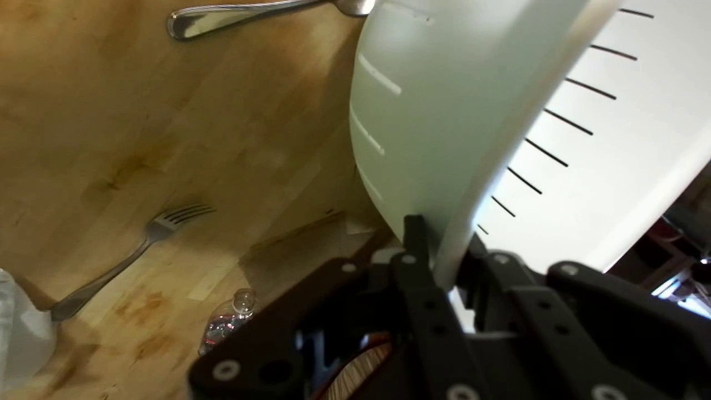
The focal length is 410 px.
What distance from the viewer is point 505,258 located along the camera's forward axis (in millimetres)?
128

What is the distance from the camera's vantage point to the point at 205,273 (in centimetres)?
49.3

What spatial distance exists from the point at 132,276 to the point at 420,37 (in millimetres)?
421

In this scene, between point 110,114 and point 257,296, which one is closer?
point 110,114

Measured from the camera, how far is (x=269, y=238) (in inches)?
19.88

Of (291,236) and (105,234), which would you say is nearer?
(105,234)

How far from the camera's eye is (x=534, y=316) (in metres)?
0.093

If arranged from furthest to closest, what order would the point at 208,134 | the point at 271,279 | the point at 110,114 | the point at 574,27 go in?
the point at 271,279 > the point at 208,134 > the point at 110,114 > the point at 574,27

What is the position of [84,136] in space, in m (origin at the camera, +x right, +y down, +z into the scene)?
(-0.219, -0.052, 0.327)

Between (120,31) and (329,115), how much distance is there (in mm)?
196

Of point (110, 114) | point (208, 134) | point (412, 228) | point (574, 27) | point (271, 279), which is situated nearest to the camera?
point (574, 27)

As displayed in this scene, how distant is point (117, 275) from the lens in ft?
1.416

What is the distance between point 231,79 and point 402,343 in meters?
0.316

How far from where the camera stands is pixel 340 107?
42.6 centimetres

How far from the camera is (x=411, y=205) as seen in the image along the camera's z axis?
160 millimetres

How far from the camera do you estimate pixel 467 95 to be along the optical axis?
12.9 centimetres

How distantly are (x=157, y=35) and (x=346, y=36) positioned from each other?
16.0cm

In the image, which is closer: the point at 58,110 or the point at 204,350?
the point at 58,110

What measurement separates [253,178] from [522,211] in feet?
0.892

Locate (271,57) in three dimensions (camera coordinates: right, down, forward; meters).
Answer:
(-0.076, -0.126, 0.356)

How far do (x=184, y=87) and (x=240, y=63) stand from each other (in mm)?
50

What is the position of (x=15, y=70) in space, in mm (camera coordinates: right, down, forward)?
(-235, -90, 280)

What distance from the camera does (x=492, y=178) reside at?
126mm
